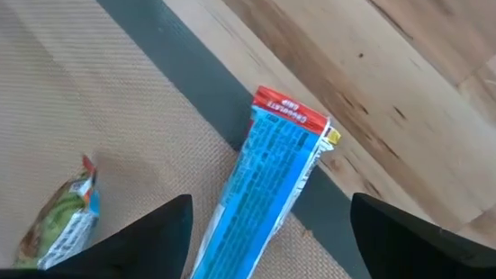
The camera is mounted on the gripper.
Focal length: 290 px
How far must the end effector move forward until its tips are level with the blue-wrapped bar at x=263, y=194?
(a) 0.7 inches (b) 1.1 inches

(a) 0.7 inches

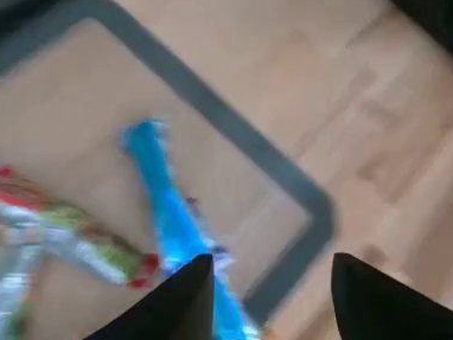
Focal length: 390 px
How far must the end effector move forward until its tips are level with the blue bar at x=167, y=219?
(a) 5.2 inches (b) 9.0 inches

(a) 5.2 inches

